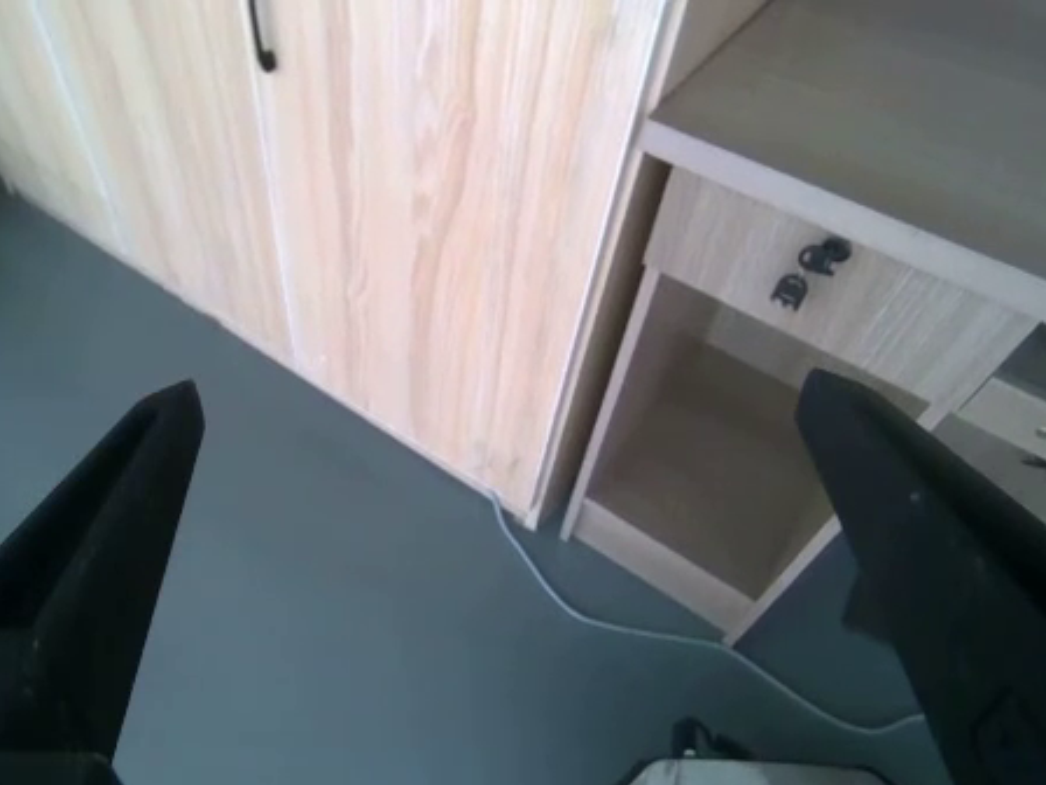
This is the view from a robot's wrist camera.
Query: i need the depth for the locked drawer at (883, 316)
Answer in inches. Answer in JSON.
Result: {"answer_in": 25.0}
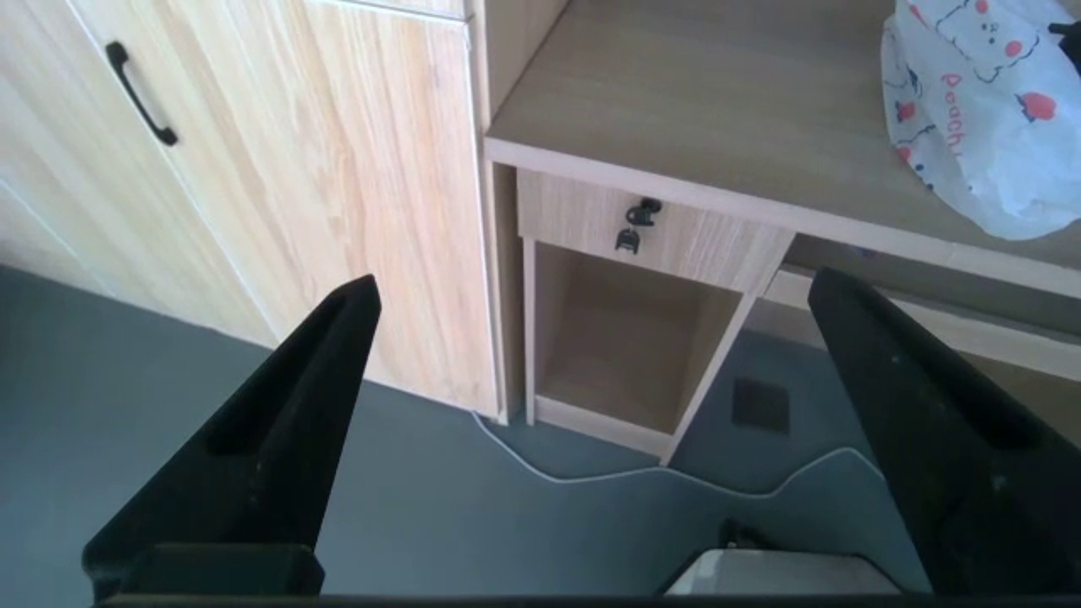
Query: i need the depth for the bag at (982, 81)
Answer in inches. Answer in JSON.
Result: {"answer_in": 19.0}
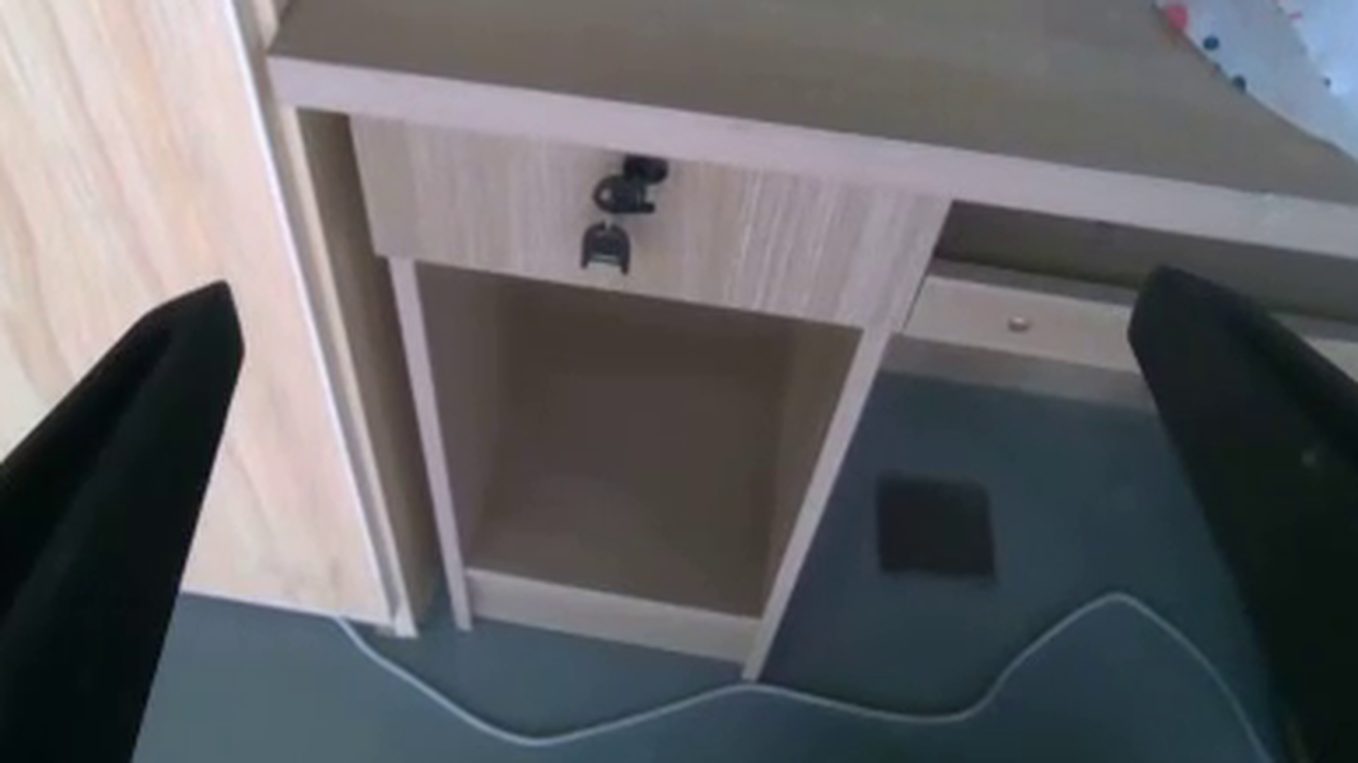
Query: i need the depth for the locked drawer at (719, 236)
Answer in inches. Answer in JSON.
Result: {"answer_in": 23.5}
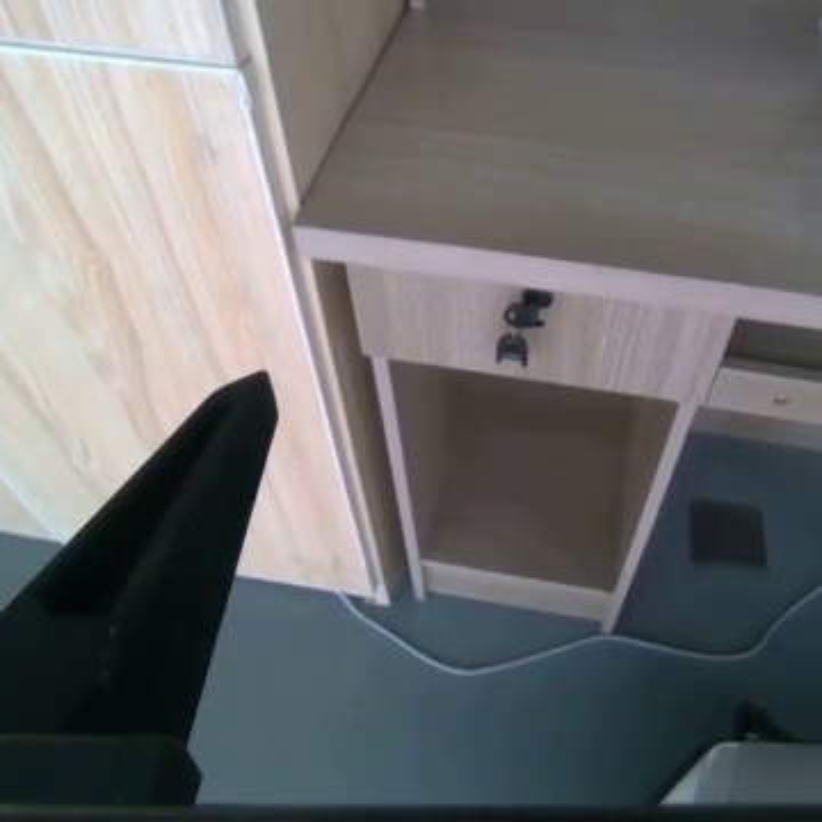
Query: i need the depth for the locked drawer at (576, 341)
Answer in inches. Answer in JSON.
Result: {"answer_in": 23.6}
